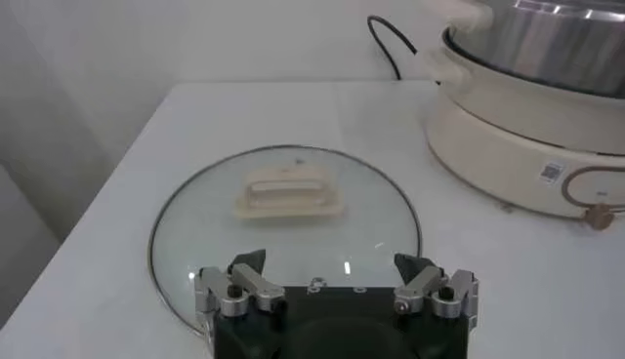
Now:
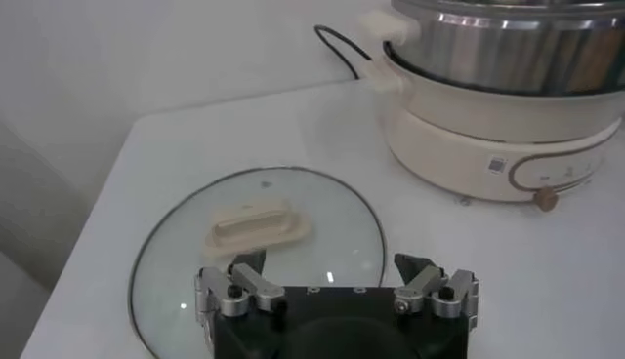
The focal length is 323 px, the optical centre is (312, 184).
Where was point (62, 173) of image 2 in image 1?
[94, 128]
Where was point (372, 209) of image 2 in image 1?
[408, 200]
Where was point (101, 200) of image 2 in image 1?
[132, 153]
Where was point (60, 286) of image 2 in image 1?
[82, 225]
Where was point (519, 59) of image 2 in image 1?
[600, 54]
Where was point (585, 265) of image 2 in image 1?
out of view
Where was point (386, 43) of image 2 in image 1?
[446, 33]
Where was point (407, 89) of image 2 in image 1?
[466, 81]
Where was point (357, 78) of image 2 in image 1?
[399, 78]
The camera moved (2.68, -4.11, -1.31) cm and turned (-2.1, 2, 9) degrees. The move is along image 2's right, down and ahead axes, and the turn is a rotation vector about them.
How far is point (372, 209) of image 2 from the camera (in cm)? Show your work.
In image 1: (408, 200)
Lens distortion: small
Corrected for the turn = (408, 200) rotated by (2.1, -2, -9) degrees = (396, 174)
Parallax in y = 174 − 209 = -35 px
Pixels from centre = 174 − 184 = -10 px
Depth = (focal length × move down − pixels from centre × move ahead) / parallax = (323 × (-4.11) − (-10) × (-1.31)) / (-35) = (-1327.53 − 13.1) / (-35) = -1340.63 / (-35) = 38.3 cm
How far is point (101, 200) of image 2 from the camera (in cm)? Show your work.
In image 1: (132, 153)
Lens distortion: small
Corrected for the turn = (132, 153) rotated by (2.1, -2, -9) degrees = (113, 170)
Parallax in y = 170 − 200 = -30 px
Pixels from centre = 170 − 184 = -14 px
Depth = (focal length × move down − pixels from centre × move ahead) / parallax = (323 × (-4.11) − (-14) × (-1.31)) / (-30) = (-1327.53 − 18.34) / (-30) = -1345.87 / (-30) = 44.9 cm
